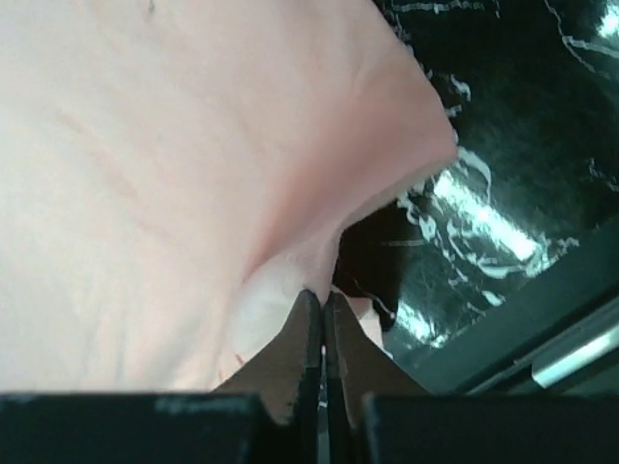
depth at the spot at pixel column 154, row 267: 35.5 centimetres
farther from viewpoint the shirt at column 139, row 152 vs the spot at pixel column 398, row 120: The shirt at column 139, row 152
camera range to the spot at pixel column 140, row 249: 35.2 centimetres
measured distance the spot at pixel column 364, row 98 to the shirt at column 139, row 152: 14.7 centimetres
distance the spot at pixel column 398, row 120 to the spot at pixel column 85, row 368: 37.2 centimetres
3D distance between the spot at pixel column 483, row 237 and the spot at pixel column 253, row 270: 14.0 centimetres
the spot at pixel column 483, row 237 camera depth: 24.6 centimetres
